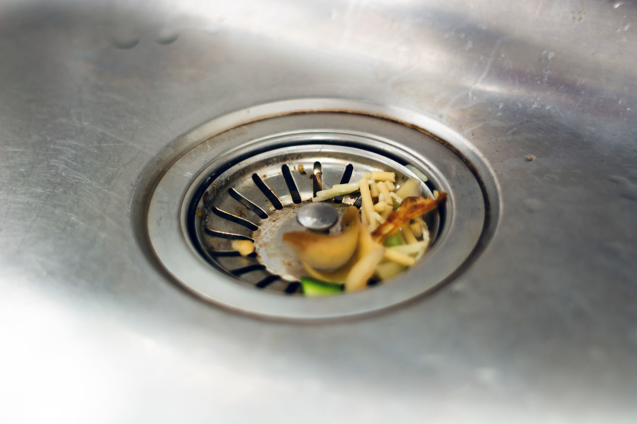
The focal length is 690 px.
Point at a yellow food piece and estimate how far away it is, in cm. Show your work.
Location: (367, 201)
Edges: (362, 179), (374, 227)
Size in the image = sqrt((374 - 362)^2 + (227 - 179)^2) = 49 px
Real size: about 1.7 cm
Depth = focal length * real size / size in the image = 690 * 1.7 / 49 = 23.9 cm
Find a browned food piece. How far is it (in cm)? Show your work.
Location: (406, 214)
Edges: (371, 236), (443, 192)
Size in the image = sqrt((443 - 371)^2 + (236 - 192)^2) = 84 px
Real size: about 2.7 cm
Depth = focal length * real size / size in the image = 690 * 2.7 / 84 = 22.2 cm
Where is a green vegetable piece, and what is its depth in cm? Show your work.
Location: (319, 287)
Edges: (300, 285), (343, 290)
Size in the image = sqrt((343 - 300)^2 + (290 - 285)^2) = 43 px
Real size: about 1.3 cm
Depth = focal length * real size / size in the image = 690 * 1.3 / 43 = 20.9 cm
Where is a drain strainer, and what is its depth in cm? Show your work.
Location: (287, 181)
Edges: (150, 222), (483, 192)
Size in the image = sqrt((483 - 150)^2 + (222 - 192)^2) = 334 px
Real size: about 11.5 cm
Depth = focal length * real size / size in the image = 690 * 11.5 / 334 = 23.8 cm
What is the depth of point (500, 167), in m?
0.228
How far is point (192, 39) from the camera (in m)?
0.290
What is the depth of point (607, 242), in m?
0.204
